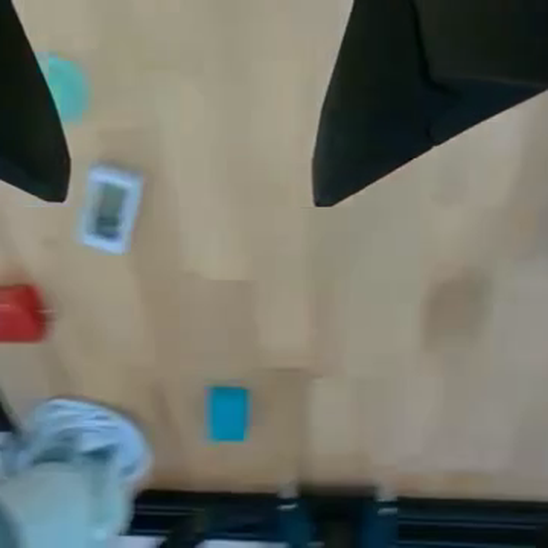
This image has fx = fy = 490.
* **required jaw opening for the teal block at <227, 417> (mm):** 43
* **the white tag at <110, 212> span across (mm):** 40
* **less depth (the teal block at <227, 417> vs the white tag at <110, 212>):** white tag
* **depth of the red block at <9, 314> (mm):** 414
